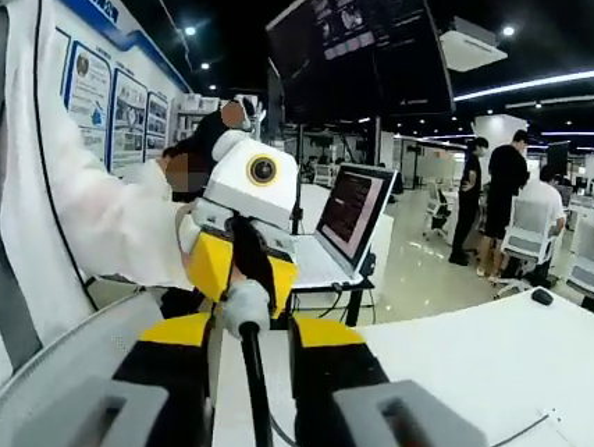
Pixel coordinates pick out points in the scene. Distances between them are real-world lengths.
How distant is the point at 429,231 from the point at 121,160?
13.969 feet

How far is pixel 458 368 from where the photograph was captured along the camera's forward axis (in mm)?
508

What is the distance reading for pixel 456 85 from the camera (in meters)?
3.74

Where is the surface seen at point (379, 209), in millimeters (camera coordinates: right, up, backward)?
(175, 26, -605)

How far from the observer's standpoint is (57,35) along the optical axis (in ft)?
3.52

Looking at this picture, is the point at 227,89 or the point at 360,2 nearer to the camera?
the point at 360,2

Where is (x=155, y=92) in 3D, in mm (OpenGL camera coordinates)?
(-1676, 1546, -2943)

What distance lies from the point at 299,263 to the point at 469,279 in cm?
286.7

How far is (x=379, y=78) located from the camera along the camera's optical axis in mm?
533

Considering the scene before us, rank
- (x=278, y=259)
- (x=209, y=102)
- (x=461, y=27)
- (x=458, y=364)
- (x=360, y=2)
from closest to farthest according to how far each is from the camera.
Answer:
(x=278, y=259) → (x=360, y=2) → (x=458, y=364) → (x=461, y=27) → (x=209, y=102)

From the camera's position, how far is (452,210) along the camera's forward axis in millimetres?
3833

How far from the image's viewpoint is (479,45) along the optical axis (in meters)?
2.20

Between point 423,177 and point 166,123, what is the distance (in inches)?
181.69

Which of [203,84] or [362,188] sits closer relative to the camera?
[362,188]

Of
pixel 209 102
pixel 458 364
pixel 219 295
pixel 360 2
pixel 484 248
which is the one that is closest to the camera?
pixel 219 295

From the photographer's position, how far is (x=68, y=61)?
1279 millimetres

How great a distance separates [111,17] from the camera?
64.48 inches

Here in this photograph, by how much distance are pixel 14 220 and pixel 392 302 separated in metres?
2.52

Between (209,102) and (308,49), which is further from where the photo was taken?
(209,102)

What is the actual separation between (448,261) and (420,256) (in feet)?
1.25

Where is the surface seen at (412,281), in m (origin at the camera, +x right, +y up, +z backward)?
(1.169, -0.607, -2.762)

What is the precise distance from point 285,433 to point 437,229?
171.13 inches

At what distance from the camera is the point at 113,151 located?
219.6cm
